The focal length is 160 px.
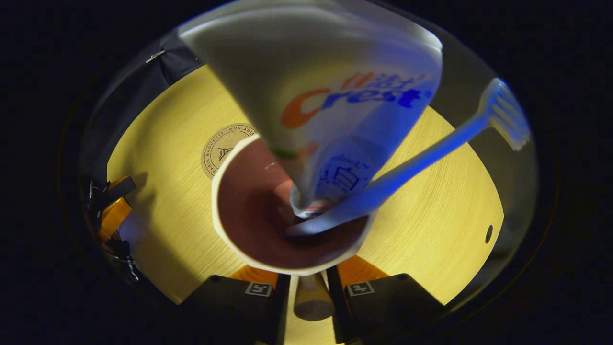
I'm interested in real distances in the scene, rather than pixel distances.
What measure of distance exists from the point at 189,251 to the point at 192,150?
166 mm

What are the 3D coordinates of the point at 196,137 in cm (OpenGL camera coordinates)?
(-17.5, 7.1, -19.1)

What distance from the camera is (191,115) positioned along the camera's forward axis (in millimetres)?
209

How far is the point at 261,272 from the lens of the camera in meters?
0.085

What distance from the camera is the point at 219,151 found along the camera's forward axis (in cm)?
18.0

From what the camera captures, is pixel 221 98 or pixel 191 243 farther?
pixel 221 98

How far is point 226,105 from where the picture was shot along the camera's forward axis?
20.9 centimetres

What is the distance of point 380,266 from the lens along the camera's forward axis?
0.429ft

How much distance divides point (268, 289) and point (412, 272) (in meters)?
0.180

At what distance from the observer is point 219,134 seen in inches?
7.43

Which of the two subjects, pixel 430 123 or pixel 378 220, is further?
pixel 430 123

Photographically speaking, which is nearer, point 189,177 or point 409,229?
point 409,229

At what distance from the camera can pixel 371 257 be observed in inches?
5.32

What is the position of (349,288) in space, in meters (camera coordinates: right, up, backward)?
(0.023, -0.068, -0.060)

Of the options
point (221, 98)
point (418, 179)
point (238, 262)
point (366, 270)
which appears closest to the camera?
point (366, 270)

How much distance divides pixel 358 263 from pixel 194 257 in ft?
0.641

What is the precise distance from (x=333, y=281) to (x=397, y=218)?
0.379ft

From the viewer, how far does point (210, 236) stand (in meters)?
0.145

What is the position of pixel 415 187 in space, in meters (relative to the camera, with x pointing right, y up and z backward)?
(0.137, -0.016, -0.159)

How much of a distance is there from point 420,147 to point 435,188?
7.0cm

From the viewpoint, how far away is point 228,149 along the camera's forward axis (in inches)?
7.09

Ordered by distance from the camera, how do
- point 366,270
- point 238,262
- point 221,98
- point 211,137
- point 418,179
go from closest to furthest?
1. point 366,270
2. point 238,262
3. point 418,179
4. point 211,137
5. point 221,98

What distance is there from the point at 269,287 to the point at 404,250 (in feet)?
0.516
